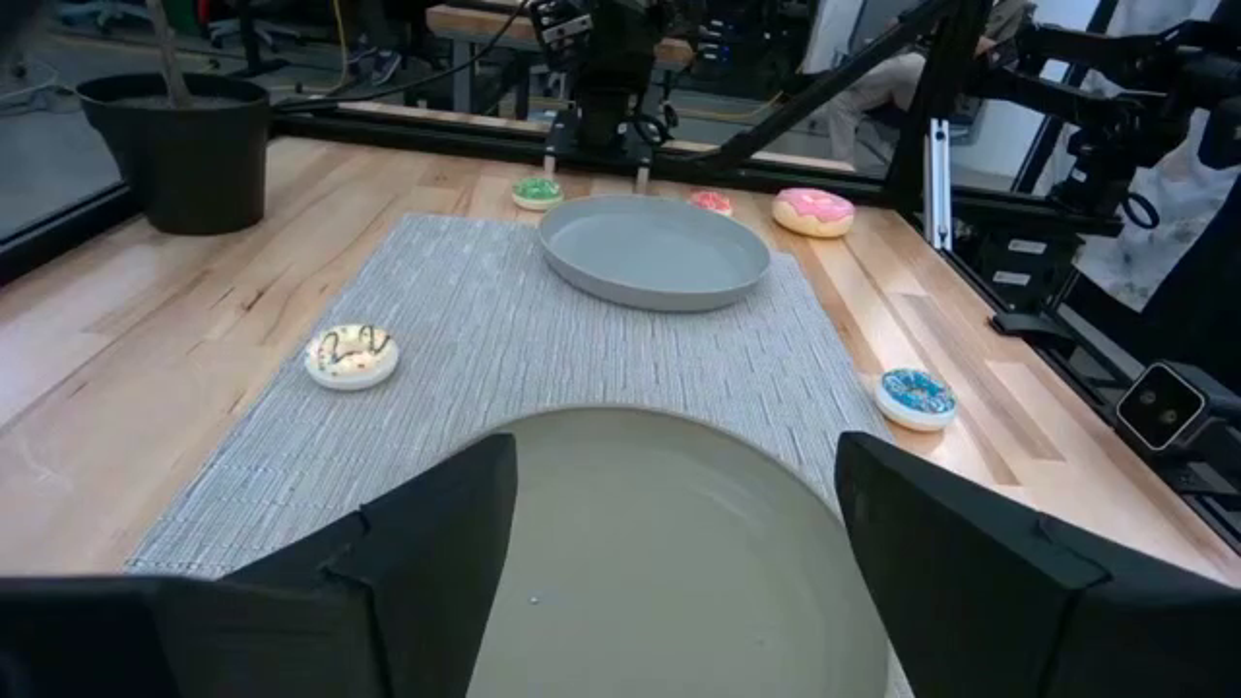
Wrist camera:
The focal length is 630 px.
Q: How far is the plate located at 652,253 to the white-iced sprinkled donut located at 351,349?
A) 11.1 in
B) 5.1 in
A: A)
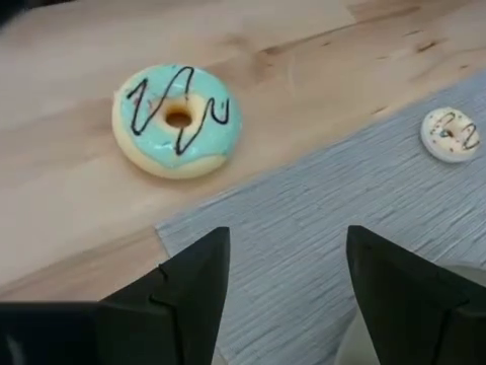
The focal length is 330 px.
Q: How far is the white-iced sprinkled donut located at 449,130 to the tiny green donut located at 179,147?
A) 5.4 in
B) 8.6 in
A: B)
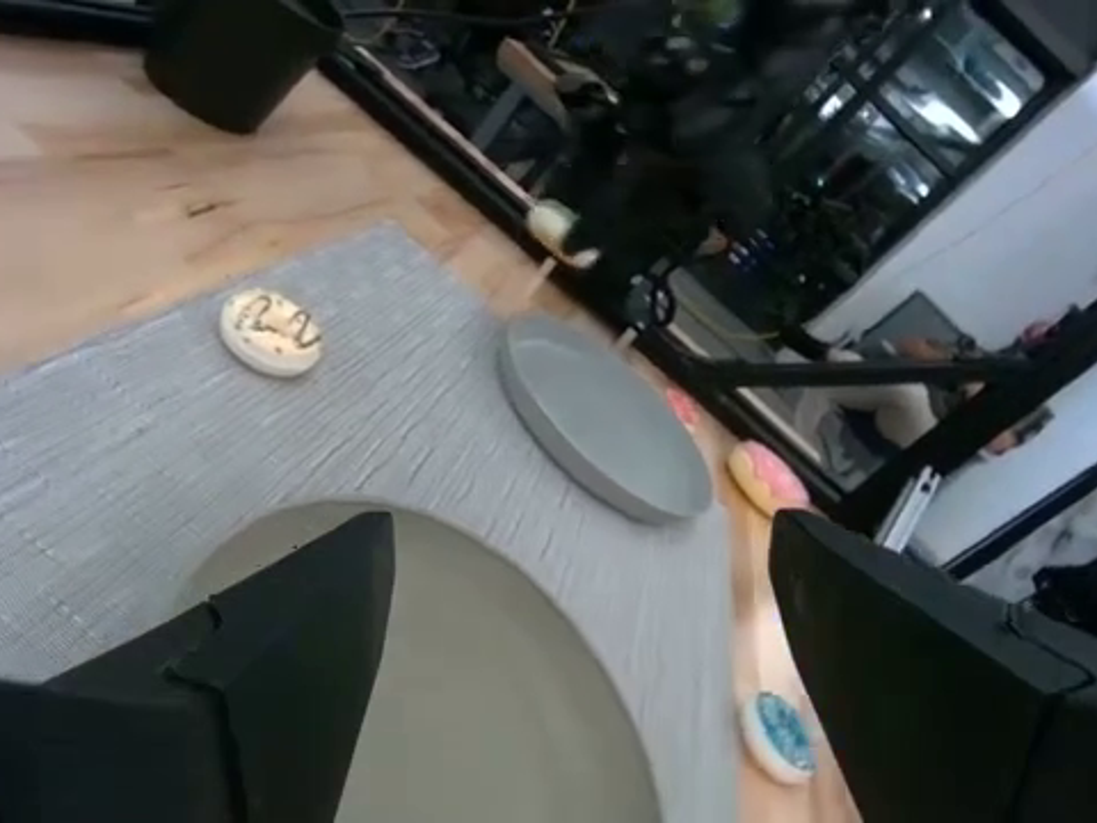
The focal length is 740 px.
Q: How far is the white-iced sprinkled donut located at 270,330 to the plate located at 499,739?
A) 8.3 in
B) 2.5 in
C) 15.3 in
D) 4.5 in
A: A)
